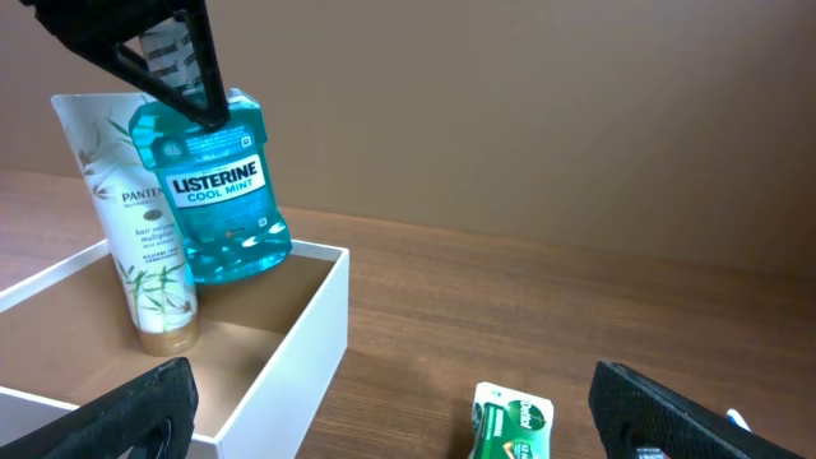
Between the white Pantene tube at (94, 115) and the bottle at (208, 165), my fingertips are closest to the bottle.
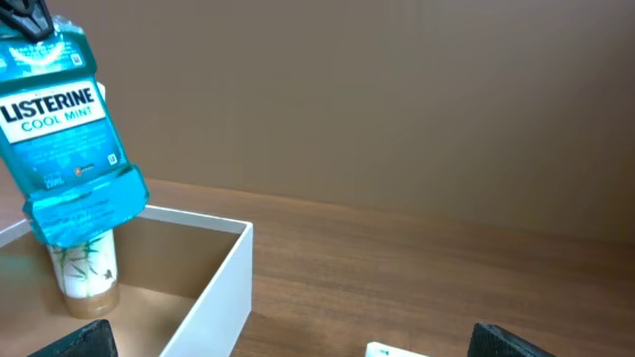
Between the bottle at (25, 81) and the box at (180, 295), my fingertips are closest to the bottle.
